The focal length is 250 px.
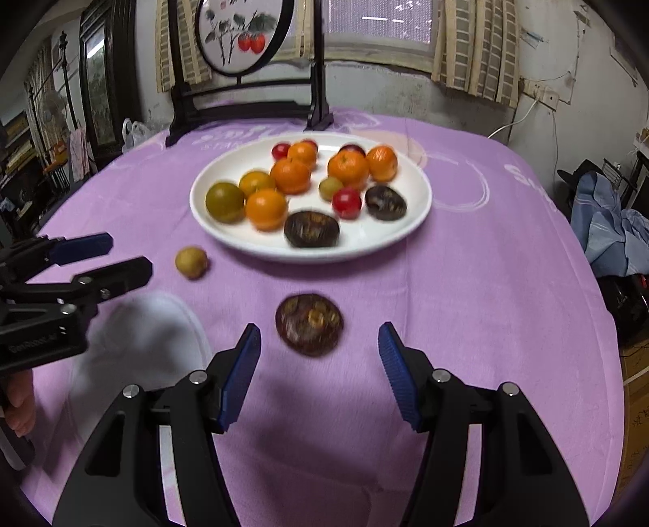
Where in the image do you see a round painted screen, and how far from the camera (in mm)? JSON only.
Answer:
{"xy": [243, 106], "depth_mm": 427}

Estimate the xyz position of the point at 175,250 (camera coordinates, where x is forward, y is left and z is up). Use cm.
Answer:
(21.5, 14.2, 1.4)

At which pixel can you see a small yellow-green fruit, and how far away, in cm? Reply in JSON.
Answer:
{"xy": [191, 262], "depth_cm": 18.2}

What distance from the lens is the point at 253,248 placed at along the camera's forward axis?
0.555ft

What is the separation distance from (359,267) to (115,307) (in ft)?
0.743

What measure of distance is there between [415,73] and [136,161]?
0.983 metres

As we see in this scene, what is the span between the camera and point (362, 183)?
0.258m

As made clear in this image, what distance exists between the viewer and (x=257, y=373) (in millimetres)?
143

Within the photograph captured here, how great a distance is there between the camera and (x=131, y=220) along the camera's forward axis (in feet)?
0.825

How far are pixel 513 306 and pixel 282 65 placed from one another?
45.86 inches

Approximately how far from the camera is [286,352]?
15.3cm

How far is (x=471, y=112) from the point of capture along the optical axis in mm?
742

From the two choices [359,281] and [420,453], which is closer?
[420,453]

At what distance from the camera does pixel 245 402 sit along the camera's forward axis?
130 millimetres

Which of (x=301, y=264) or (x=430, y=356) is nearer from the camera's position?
(x=430, y=356)

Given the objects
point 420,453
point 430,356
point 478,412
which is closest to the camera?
point 478,412

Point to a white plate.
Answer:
(410,219)

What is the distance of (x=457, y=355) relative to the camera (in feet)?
0.468

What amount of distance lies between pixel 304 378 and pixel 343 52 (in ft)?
3.628

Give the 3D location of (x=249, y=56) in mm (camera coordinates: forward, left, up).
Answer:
(329, 134, 389)

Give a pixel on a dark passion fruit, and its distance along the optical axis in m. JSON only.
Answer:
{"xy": [310, 324], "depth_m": 0.147}
